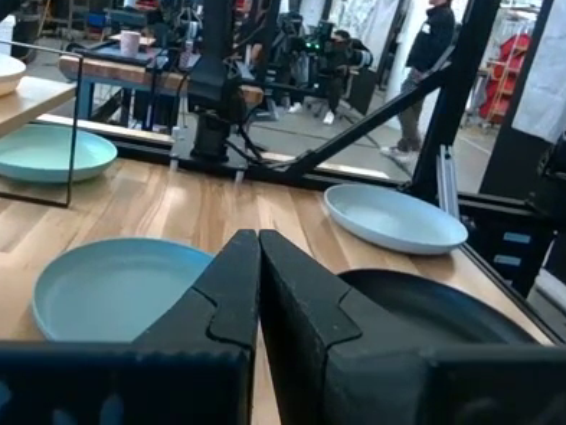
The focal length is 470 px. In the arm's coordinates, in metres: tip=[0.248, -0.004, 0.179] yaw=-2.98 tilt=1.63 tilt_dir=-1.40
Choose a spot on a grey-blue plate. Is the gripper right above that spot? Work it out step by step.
Grey-blue plate: at (111, 285)
Going straight down, the gripper lands: below the picture
Offset right in the picture ~ -0.080 m
Offset up in the picture ~ 0.274 m
Picture right, in the arm's axes = (cos(yaw), sin(yaw)) = (cos(-2.98), sin(-2.98)) = (-0.987, -0.161)
Picture up, in the arm's axes = (-sin(yaw), cos(yaw)) = (0.161, -0.987)
Move = offset right * picture right + offset up * picture up = -0.080 * (-0.987, -0.161) + 0.274 * (0.161, -0.987) = (0.123, -0.258) m
New position = tip + move = (0.248, -0.004) + (0.123, -0.258) = (0.371, -0.262) m
Distance to move = sqrt(0.123**2 + (-0.258)**2) = 0.286 m
Lined up (within 0.02 m)? 0.286 >= 0.02, so no
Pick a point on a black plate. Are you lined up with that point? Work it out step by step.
Black plate: at (432, 304)
Going straight down, the gripper lands: below the picture
Offset right in the picture ~ 0.235 m
Offset up in the picture ~ 0.311 m
Picture right, in the arm's axes = (cos(yaw), sin(yaw)) = (cos(-2.98), sin(-2.98)) = (-0.987, -0.161)
Picture up, in the arm's axes = (-sin(yaw), cos(yaw)) = (0.161, -0.987)
Move = offset right * picture right + offset up * picture up = 0.235 * (-0.987, -0.161) + 0.311 * (0.161, -0.987) = (-0.182, -0.345) m
New position = tip + move = (0.248, -0.004) + (-0.182, -0.345) = (0.066, -0.349) m
Distance to move = sqrt((-0.182)**2 + (-0.345)**2) = 0.390 m
Lined up (within 0.02 m)? 0.390 >= 0.02, so no
